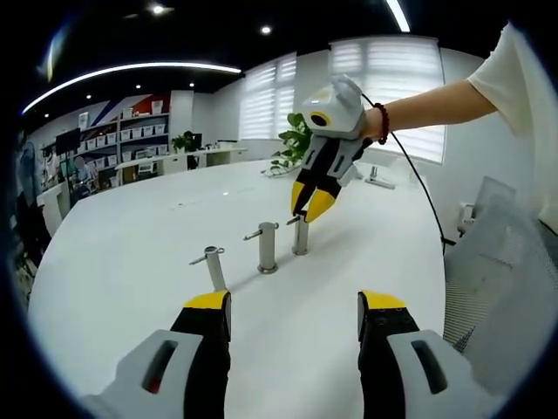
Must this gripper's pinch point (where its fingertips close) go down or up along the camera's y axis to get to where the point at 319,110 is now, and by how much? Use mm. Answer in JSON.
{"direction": "up", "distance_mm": 181}

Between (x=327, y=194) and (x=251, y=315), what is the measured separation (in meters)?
0.169

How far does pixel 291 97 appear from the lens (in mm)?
2855

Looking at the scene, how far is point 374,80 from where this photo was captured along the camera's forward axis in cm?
186.4

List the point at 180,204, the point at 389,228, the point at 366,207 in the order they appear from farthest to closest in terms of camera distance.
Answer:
the point at 366,207 → the point at 180,204 → the point at 389,228

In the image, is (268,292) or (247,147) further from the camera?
(247,147)

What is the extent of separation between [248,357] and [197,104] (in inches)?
235.79

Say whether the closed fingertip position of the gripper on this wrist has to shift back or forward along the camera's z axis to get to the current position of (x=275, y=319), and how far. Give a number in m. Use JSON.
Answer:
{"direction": "forward", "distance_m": 0.048}

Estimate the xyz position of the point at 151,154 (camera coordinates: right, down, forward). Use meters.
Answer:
(-3.726, -1.555, 3.654)

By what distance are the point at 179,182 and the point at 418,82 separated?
274.0 cm

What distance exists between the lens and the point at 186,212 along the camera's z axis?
392mm

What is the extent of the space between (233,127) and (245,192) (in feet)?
14.309

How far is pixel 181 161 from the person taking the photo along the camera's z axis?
245.2cm

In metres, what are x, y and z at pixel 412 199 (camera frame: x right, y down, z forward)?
(0.487, -0.053, 0.626)

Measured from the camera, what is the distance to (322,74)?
2.328 m

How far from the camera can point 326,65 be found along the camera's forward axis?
2228mm

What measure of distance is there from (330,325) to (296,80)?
137.76 inches

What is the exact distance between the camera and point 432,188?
175.7 centimetres

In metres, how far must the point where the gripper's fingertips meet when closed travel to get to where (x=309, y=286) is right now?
0.101

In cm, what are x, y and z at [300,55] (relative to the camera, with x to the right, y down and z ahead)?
(15.7, -285.9, 244.3)

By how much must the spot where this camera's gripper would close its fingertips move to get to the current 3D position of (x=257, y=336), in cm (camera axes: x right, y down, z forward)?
(-3.5, 5.6, 2.6)

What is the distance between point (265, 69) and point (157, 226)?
164.89 inches

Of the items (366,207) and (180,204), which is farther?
(366,207)

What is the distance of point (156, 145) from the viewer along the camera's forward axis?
367.8 cm

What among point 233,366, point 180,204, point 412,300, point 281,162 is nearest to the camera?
point 233,366

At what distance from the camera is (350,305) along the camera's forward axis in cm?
18.1

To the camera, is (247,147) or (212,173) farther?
(247,147)
